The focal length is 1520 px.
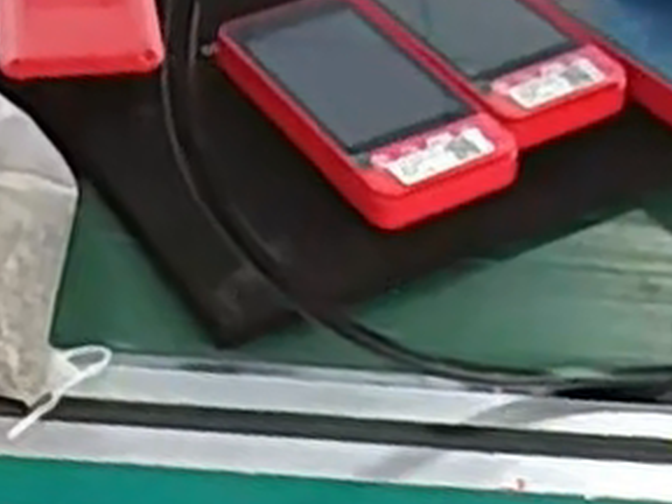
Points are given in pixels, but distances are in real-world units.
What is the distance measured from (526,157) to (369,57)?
0.072m

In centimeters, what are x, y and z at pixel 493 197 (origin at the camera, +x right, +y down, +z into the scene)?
(5.7, -2.0, 55.1)

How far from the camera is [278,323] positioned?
50.3 centimetres

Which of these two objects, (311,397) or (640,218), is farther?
(640,218)

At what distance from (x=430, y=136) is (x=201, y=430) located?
0.458 feet

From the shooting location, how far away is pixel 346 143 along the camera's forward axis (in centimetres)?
54.0

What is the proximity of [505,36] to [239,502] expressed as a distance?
0.758 feet

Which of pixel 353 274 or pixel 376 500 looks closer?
pixel 376 500

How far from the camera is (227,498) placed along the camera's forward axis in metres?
0.464

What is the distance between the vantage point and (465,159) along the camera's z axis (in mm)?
537

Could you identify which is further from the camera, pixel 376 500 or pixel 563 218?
pixel 563 218

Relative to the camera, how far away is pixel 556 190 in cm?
56.3

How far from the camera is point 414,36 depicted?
59.8 centimetres

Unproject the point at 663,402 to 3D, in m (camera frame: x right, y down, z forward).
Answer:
(0.110, 0.050, 0.516)

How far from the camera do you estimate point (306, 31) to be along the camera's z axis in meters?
0.595

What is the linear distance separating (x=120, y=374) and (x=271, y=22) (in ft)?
0.576

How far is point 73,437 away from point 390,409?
0.334ft

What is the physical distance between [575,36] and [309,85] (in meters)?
0.112

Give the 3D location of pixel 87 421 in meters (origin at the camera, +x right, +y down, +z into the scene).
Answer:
(-0.078, 0.053, 0.473)

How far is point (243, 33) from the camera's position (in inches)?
23.13

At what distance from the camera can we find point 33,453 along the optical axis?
0.464 meters
